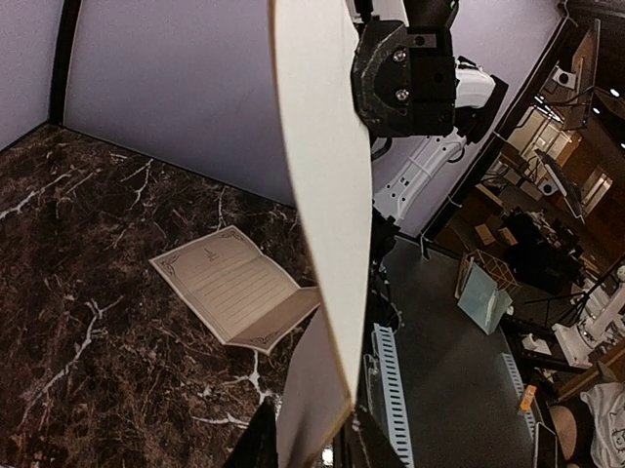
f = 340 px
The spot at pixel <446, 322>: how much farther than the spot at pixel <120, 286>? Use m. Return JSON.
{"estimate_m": 0.244}

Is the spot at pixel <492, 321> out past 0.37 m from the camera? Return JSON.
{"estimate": true}

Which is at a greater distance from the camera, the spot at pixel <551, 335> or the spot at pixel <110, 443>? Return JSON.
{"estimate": "spot at pixel <551, 335>"}

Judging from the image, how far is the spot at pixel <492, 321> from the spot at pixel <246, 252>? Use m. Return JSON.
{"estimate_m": 0.608}

